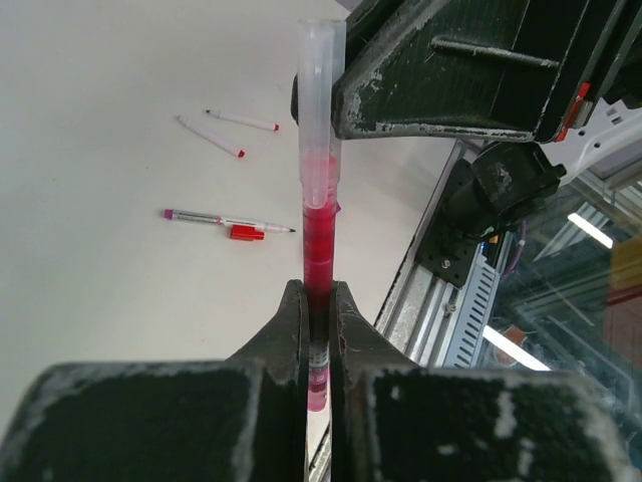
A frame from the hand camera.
Q: Taking 30 cm as the threshold, is the spot at pixel (42, 118) beyond it from the camera?
A: Yes.
Q: Taking 50 cm as the threshold, is the spot at pixel (562, 144) beyond it from the camera?
A: No.
Q: Taking 20 cm as the threshold, is the spot at pixel (67, 55) beyond it from the camera?
A: Yes.
Q: Taking 5 cm as the threshold, is the spot at pixel (512, 118) beyond it from the camera?
A: Yes.
Q: Taking 6 cm as the threshold, is the spot at pixel (310, 66) beyond it from the camera?
A: Yes.
Q: Taking 19 cm as the threshold, is the spot at pixel (424, 90) beyond it from the camera?
A: No.
Q: Measure the spot at pixel (424, 90) to the spot at pixel (310, 66), straight line.
A: Roughly 3.3 cm in a straight line.
